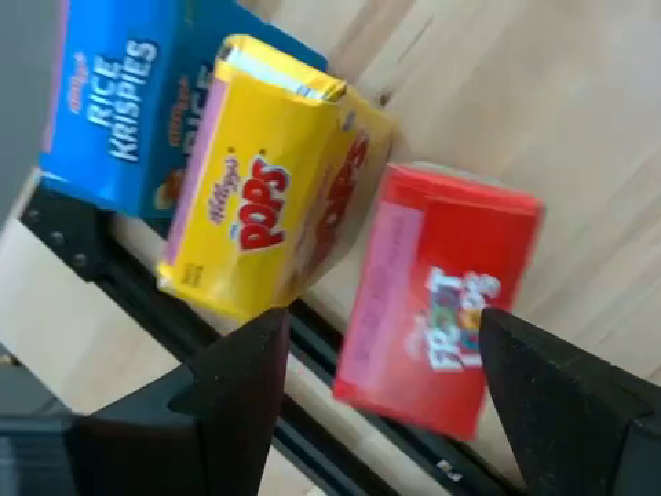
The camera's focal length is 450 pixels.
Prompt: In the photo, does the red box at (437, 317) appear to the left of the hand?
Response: No

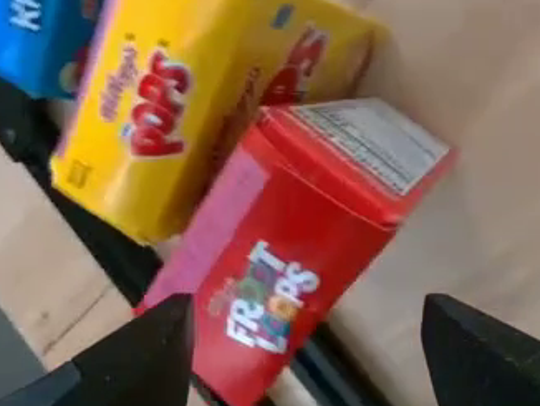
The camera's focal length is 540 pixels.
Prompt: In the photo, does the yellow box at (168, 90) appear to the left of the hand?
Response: Yes

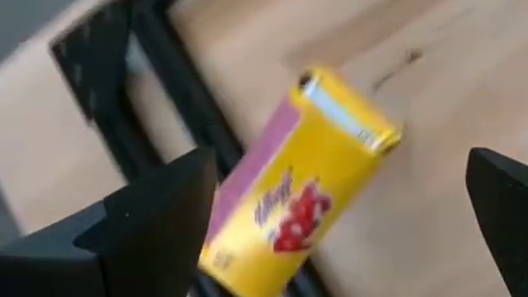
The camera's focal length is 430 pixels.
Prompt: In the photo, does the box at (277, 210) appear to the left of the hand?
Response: Yes

